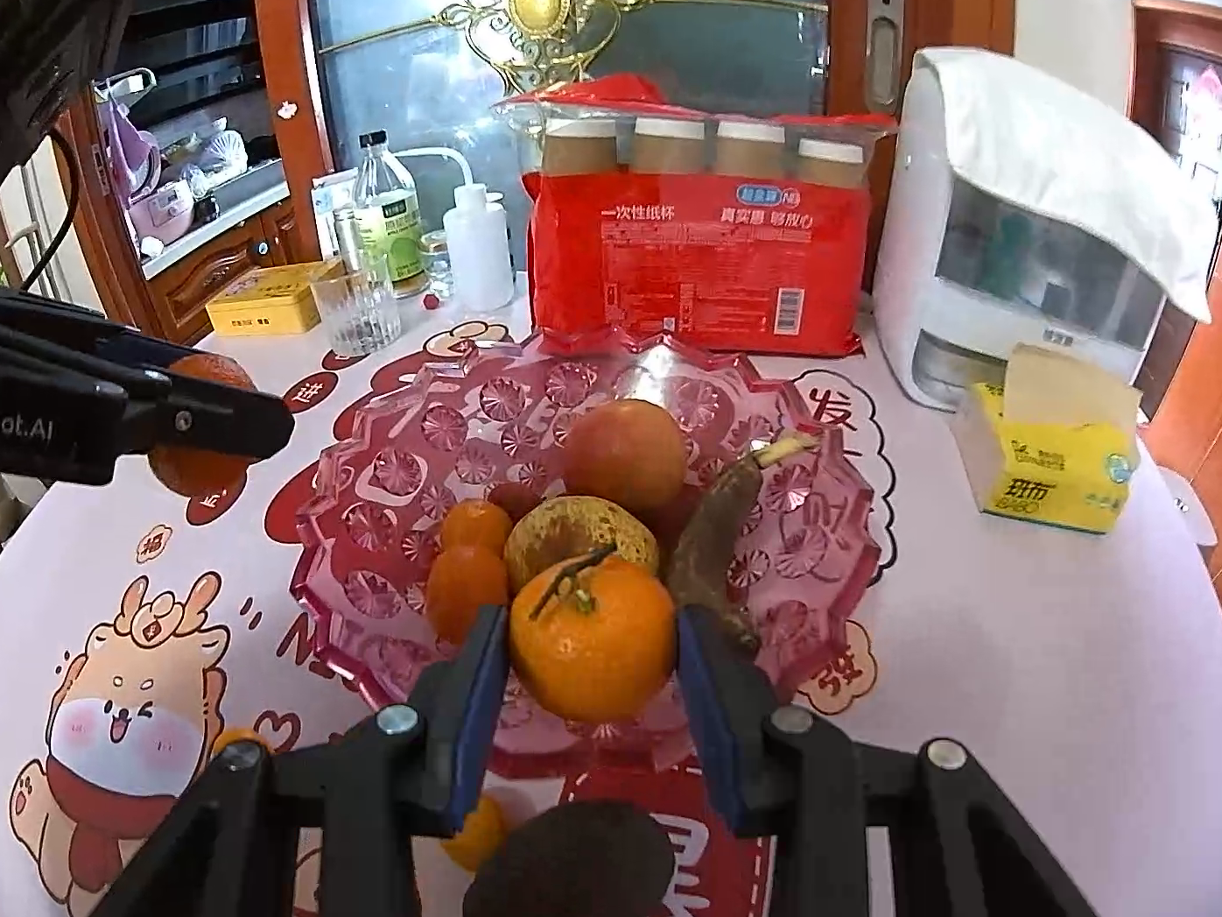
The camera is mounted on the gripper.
how far away is the stemmed mandarin from the camera in this shot
I need it in cm. Reply in plain English.
It's about 10.4cm away.
Looking at the picture, what's the actual width of the stemmed mandarin in cm? Reply in plain English.
I'd put it at 3.5cm.
What's the distance to the dark avocado from the camera position in cm? Reply in plain English.
Around 14.0cm.
